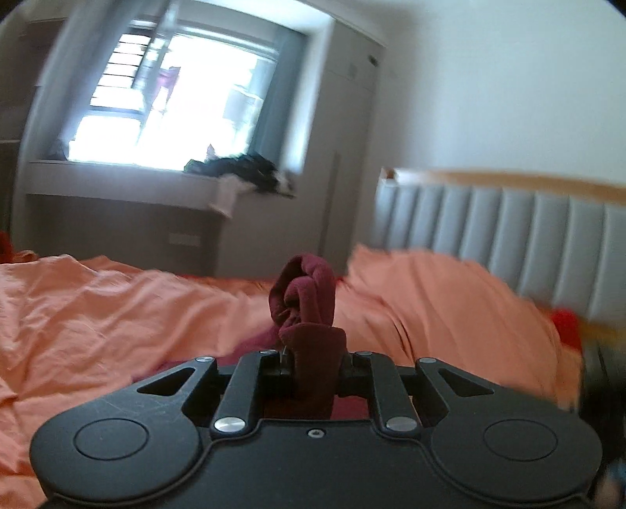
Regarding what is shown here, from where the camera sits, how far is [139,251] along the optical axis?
1898 mm

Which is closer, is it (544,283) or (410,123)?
(544,283)

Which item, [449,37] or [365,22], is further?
[365,22]

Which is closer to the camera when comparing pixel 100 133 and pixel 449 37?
pixel 449 37

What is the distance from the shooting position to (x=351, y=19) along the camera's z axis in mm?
1758

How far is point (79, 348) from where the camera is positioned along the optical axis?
298mm

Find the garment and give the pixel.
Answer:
(309, 309)

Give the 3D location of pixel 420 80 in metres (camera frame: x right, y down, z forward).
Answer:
(0.709, -1.320, 1.645)

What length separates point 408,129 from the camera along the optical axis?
1.76 metres

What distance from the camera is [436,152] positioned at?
5.165 ft

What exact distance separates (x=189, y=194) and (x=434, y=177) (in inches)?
53.87

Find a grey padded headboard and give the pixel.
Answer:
(508, 235)

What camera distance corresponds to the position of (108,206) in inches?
66.47

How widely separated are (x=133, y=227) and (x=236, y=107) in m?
1.41

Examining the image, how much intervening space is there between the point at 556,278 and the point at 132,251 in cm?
250.2

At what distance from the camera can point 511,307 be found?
22.80 inches

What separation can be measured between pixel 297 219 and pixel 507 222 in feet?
4.38

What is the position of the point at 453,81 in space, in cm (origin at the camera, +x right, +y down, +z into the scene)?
(84.2, -117.4, 140.9)

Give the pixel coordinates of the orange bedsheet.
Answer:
[98, 313]

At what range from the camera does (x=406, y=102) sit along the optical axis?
1.77 metres
